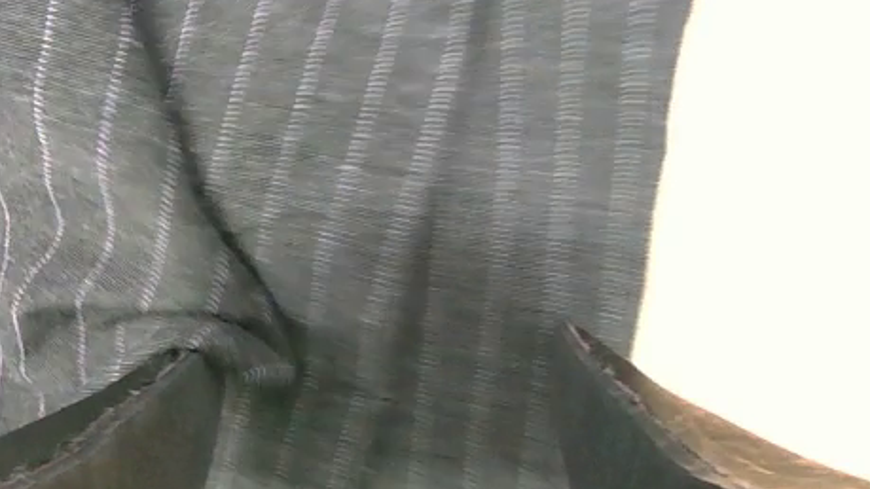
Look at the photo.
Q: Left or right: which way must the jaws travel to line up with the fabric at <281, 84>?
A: The fabric at <281, 84>? left.
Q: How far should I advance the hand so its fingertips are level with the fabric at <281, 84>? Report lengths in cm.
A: Still 3.5 centimetres.
